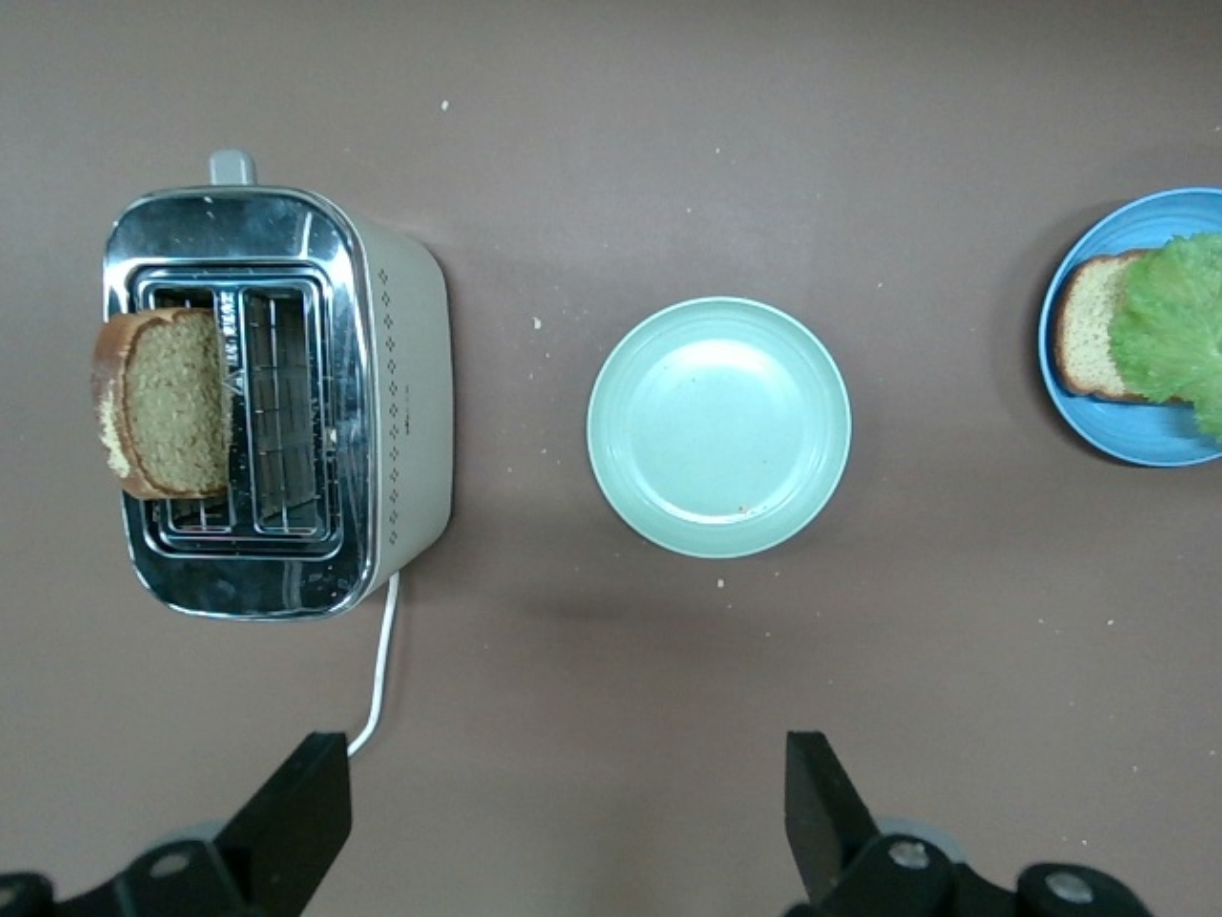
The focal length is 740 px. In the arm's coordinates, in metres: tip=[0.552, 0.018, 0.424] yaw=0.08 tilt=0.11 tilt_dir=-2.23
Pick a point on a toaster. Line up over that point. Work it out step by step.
Toaster: at (325, 300)
Spot straight below the gripper: (644, 455)
Offset right in the picture ≈ -0.167 m
Offset up in the picture ≈ 0.114 m
Picture right, in the arm's axes = (cos(yaw), sin(yaw)) = (cos(0.08), sin(0.08)) = (0.997, 0.080)
Picture up, in the arm's axes = (-sin(yaw), cos(yaw)) = (-0.080, 0.997)
Move = offset right × picture right + offset up × picture up = -0.167 × (0.997, 0.080) + 0.114 × (-0.080, 0.997) = (-0.176, 0.100) m
New position = tip + move = (0.552, 0.018) + (-0.176, 0.100) = (0.376, 0.118) m
Length of the move = √((-0.176)² + 0.100²) = 0.202 m
Lined up to begin with (within 0.02 m)? 0.202 ≥ 0.02, so no
